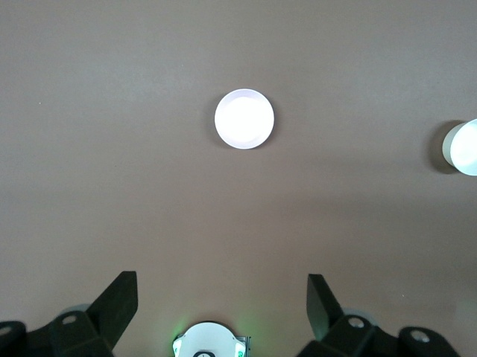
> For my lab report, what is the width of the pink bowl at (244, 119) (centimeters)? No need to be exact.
Something like 13 centimeters.
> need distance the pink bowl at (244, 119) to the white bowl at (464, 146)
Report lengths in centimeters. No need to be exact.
It comes to 46 centimeters.
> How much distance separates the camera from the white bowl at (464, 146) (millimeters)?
About 591 millimeters from the camera.
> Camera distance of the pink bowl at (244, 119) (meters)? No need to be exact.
Depth: 0.62 meters.
